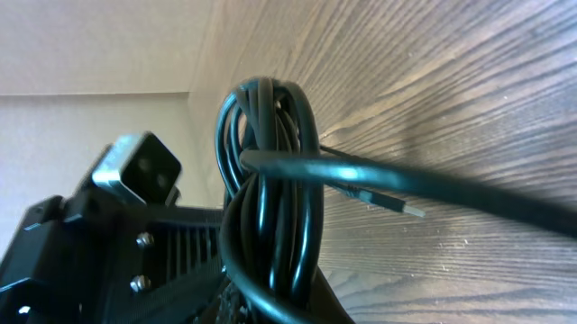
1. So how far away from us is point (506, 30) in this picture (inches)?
6.7 in.
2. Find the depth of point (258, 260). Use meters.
0.080 m.
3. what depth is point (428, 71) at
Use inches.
8.5 in.
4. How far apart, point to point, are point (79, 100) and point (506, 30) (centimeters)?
99.6 cm.
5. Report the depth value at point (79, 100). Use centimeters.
84.2 cm.
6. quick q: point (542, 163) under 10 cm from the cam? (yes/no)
No.
